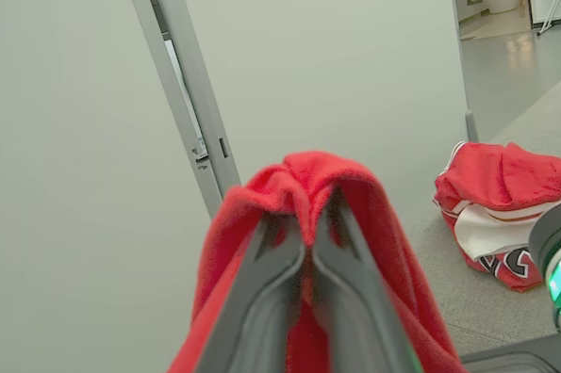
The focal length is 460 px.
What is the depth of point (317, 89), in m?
0.95
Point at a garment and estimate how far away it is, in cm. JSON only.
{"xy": [500, 184], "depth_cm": 45.9}
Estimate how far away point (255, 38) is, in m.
0.83
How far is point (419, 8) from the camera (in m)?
1.21
